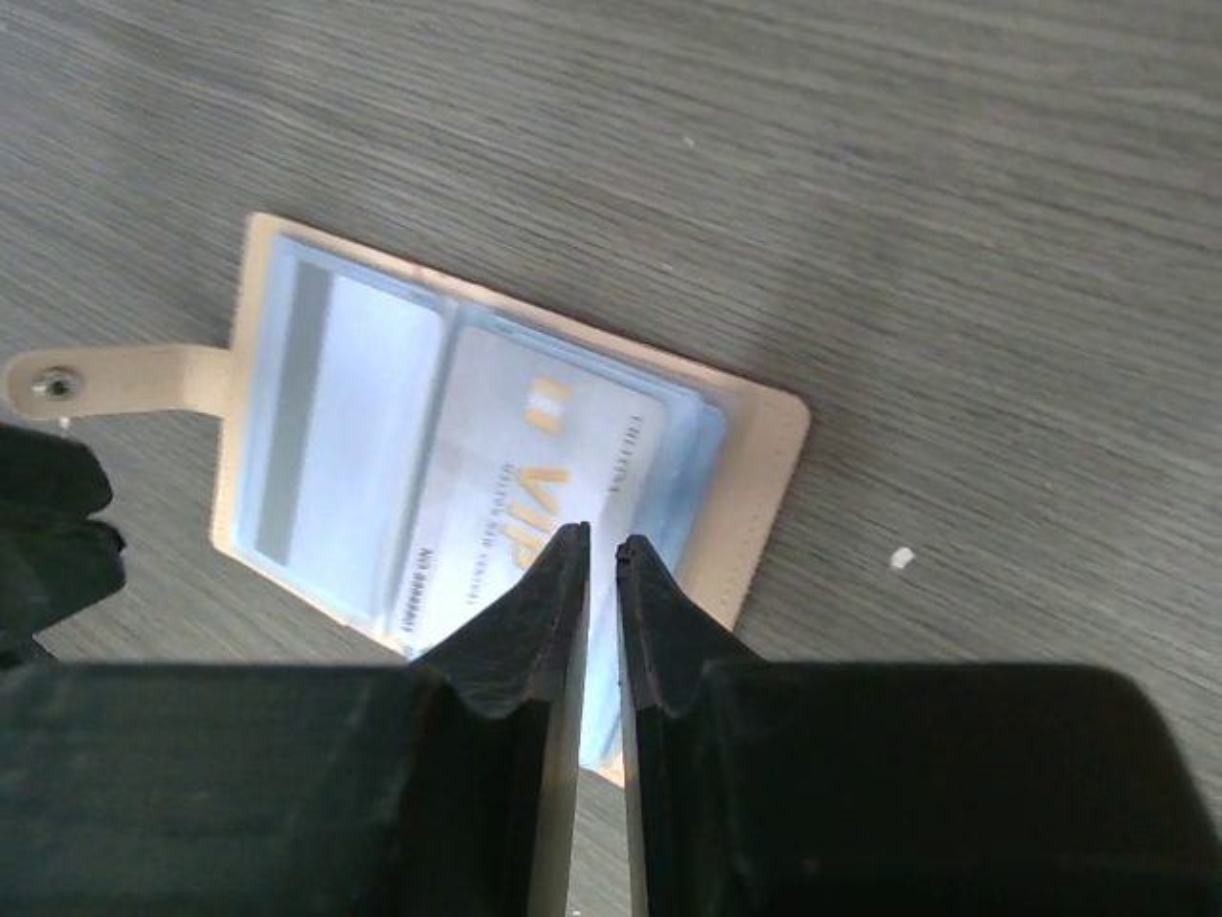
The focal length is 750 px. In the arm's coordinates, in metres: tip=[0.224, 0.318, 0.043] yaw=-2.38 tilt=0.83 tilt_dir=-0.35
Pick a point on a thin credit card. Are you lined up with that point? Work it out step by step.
Thin credit card: at (545, 444)
Going straight down, the gripper lands at: (640, 526)
Error right in the picture ≈ -0.024 m
Error up in the picture ≈ 0.017 m
Picture right, in the arm's axes = (cos(yaw), sin(yaw)) = (cos(-2.38), sin(-2.38)) = (-0.724, -0.690)
Picture up, in the arm's axes = (-sin(yaw), cos(yaw)) = (0.690, -0.724)
Move = error right × picture right + error up × picture up = -0.024 × (-0.724, -0.690) + 0.017 × (0.690, -0.724) = (0.029, 0.004) m
Target = tip + move = (0.224, 0.318) + (0.029, 0.004) = (0.253, 0.322) m
Length of the move = √(0.029² + 0.004²) = 0.029 m
Lined up (within 0.02 m)? 0.029 ≥ 0.02, so no
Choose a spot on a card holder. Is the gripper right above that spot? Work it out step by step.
Card holder: at (417, 419)
Going straight down, the gripper lands at: (640, 526)
Error right in the picture ≈ -0.059 m
Error up in the picture ≈ 0.021 m
Picture right, in the arm's axes = (cos(yaw), sin(yaw)) = (cos(-2.38), sin(-2.38)) = (-0.724, -0.690)
Picture up, in the arm's axes = (-sin(yaw), cos(yaw)) = (0.690, -0.724)
Move = error right × picture right + error up × picture up = -0.059 × (-0.724, -0.690) + 0.021 × (0.690, -0.724) = (0.057, 0.026) m
Target = tip + move = (0.224, 0.318) + (0.057, 0.026) = (0.281, 0.344) m
Length of the move = √(0.057² + 0.026²) = 0.063 m
Lined up (within 0.02 m)? 0.063 ≥ 0.02, so no
